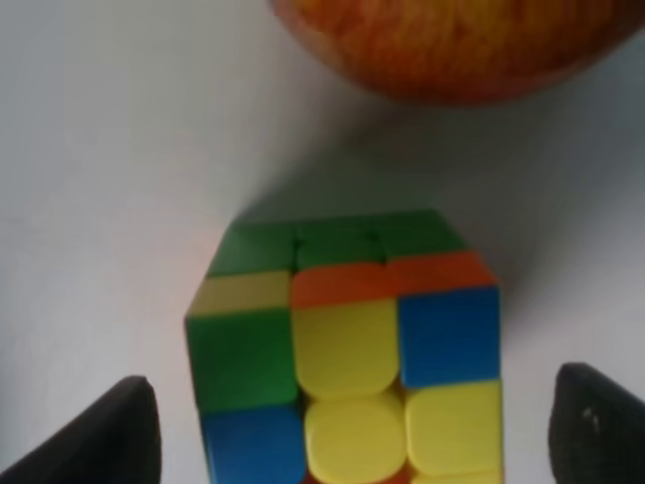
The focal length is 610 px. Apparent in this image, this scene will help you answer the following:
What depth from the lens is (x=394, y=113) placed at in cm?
15.4

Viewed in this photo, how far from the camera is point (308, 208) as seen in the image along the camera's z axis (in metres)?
0.160

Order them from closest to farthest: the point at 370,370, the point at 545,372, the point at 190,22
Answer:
1. the point at 370,370
2. the point at 190,22
3. the point at 545,372

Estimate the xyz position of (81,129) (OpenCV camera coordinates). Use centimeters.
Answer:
(-5.9, -2.7, 15.1)

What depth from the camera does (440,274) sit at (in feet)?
0.380

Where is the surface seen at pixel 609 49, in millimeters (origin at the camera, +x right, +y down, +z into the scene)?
(42, -28, 91)

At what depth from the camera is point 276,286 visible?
11.7cm

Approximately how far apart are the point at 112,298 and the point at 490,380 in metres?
0.101

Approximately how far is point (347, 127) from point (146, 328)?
0.249 feet

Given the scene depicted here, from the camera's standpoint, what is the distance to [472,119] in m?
0.156

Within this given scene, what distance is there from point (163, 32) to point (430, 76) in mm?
82

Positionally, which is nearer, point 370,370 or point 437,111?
point 370,370

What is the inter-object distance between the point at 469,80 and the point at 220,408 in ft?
0.234

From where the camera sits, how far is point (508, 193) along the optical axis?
162 mm

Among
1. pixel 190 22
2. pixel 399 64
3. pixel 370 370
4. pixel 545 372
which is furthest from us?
pixel 545 372

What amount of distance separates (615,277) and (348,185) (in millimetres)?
78

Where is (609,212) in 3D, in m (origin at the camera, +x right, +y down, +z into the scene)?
(0.076, -0.007, 0.164)

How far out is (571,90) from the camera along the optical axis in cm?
15.5

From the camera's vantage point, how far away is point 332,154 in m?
0.156

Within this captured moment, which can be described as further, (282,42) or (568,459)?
(282,42)

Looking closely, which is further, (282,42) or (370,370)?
(282,42)

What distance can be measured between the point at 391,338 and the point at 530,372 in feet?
0.273

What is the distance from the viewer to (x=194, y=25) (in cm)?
14.6
